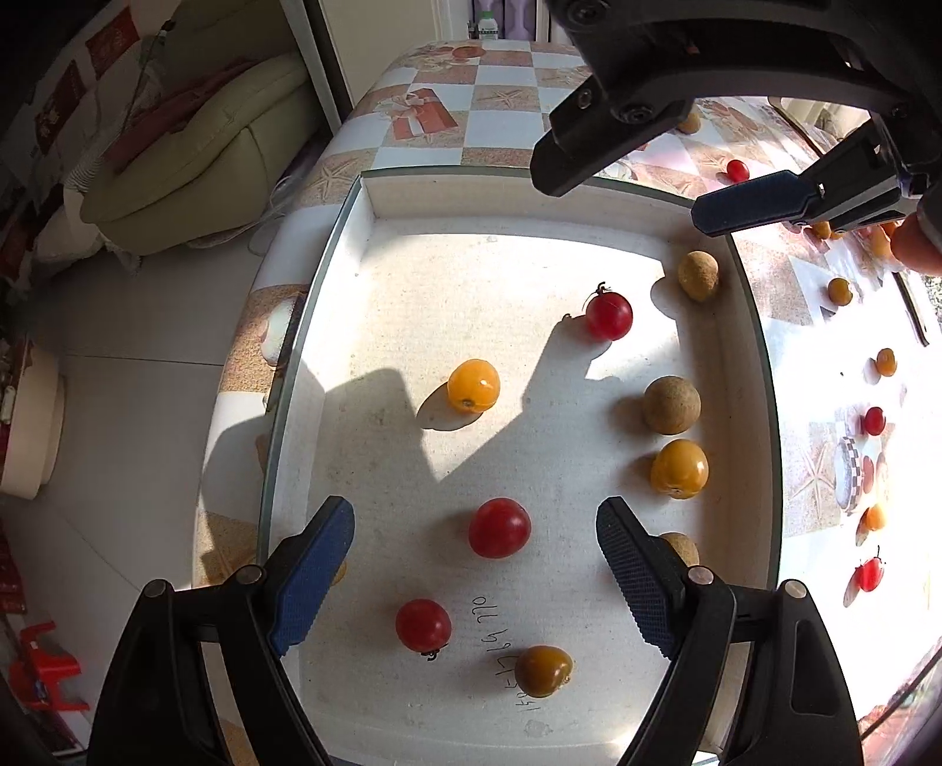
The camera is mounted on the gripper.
Q1. what's the camera-frame offset from the white tray at x=748, y=377 to the red tomato at x=498, y=528 (left/right, up/down, forward/back)?
A1. left: 124 millimeters, then down: 57 millimeters, then back: 15 millimeters

Q2. Does the red tomato at x=498, y=528 measure more than 10 millimeters in width?
A2. yes

